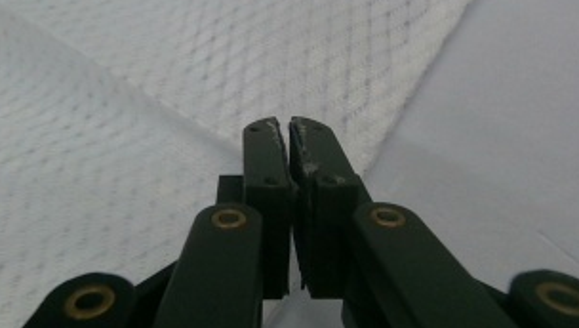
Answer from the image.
**Which is at less depth: the surface at 578,290 or the mat seen at 237,25?**
surface at 578,290

**What's the camera depth reading for the surface at 431,178, in centimetres? Digits only.**
12.1

**What depth does the camera see the surface at 345,84 at, in centimetres? Digits only.**
13.3

